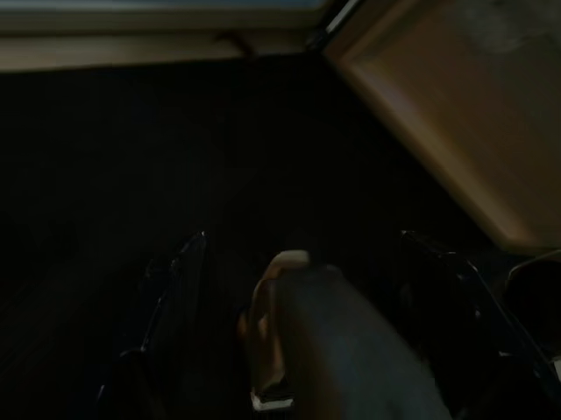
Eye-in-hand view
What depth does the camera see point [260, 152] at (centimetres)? 52.1 cm
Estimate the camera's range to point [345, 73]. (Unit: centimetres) 58.6 cm
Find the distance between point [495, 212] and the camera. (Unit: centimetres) 59.6 cm
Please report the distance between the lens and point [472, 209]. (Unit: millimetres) 609 mm
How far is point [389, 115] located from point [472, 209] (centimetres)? 21.5 cm
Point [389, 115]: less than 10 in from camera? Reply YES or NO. NO
